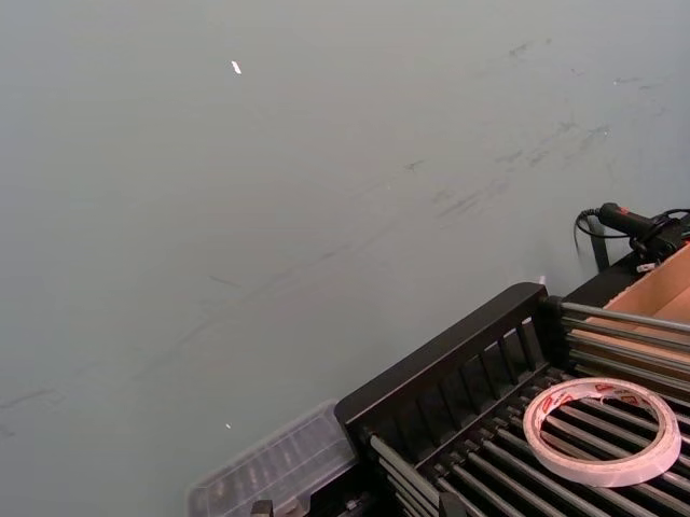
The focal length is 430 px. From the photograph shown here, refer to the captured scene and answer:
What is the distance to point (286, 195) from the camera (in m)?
0.419

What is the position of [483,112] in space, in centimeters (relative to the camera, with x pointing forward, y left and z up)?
(48.6, -15.4, 16.7)

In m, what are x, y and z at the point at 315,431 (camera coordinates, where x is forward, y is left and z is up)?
(0.466, 0.036, -0.189)

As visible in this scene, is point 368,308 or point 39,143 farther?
point 368,308

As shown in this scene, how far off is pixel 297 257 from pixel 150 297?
0.476 feet

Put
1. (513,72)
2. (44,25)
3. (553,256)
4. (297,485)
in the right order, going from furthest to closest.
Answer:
(553,256), (513,72), (297,485), (44,25)

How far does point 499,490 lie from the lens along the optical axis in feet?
1.137

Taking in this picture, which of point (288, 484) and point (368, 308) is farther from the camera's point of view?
point (368, 308)

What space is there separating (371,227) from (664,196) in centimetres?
55.3

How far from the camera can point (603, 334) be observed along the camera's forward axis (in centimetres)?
36.4

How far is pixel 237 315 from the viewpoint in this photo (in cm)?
43.6

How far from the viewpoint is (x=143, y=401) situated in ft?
1.410

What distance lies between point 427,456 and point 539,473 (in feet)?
0.333

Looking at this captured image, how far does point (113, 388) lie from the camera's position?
1.372ft

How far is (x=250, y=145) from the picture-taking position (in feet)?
1.278

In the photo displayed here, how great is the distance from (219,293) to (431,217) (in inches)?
9.76

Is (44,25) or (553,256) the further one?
(553,256)

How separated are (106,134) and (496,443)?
437 mm

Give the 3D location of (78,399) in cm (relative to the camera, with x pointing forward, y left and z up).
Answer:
(41.1, 26.2, -13.6)

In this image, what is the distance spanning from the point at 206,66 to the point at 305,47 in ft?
0.285

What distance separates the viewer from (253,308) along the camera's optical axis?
440 mm

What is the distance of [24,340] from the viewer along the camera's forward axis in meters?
0.384

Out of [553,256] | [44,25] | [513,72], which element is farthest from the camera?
[553,256]
